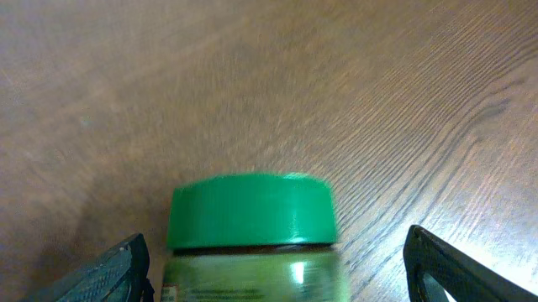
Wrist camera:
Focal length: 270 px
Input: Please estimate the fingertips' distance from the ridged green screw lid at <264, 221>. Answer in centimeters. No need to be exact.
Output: 2 cm in a straight line.
